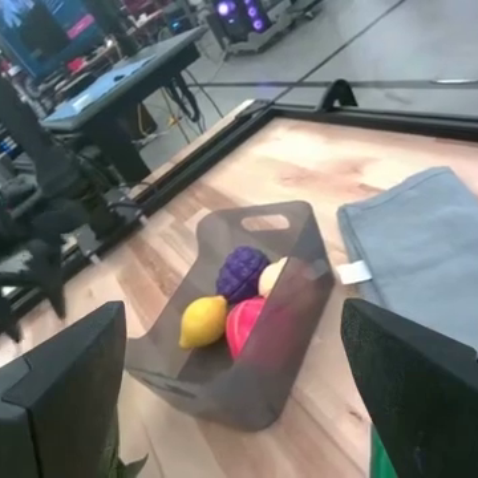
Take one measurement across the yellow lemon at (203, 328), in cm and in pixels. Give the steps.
Actual size ≈ 4.6 cm
Endpoints: (203, 298), (203, 345)
Apparent size = 345 − 298 = 47 px
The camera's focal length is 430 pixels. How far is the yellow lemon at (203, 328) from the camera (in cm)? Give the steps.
Distance = focal length × actual size ÷ apparent size = 430 × 4.6 ÷ 47 = 42.1 cm
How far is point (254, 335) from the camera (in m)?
0.30
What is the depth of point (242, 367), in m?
0.29
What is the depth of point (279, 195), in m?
0.59
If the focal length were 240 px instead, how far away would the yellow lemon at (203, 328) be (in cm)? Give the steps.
Distance = focal length × actual size ÷ apparent size = 240 × 4.6 ÷ 47 = 23.5 cm
